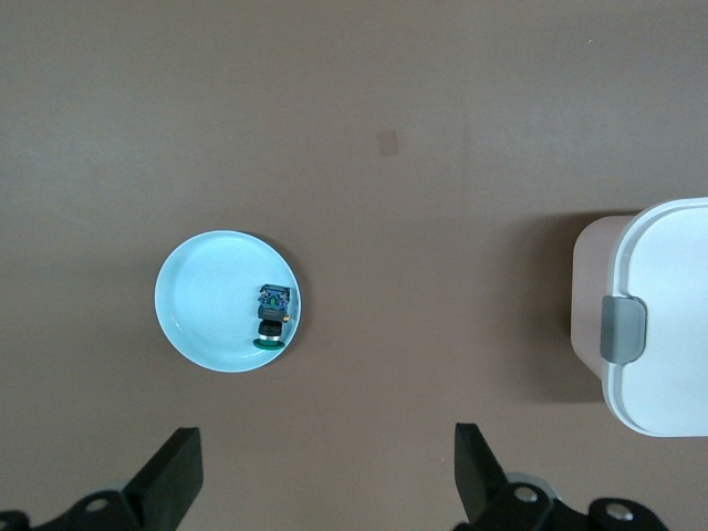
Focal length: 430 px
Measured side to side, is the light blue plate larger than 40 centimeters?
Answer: no
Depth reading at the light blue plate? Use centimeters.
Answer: 55.1 centimeters
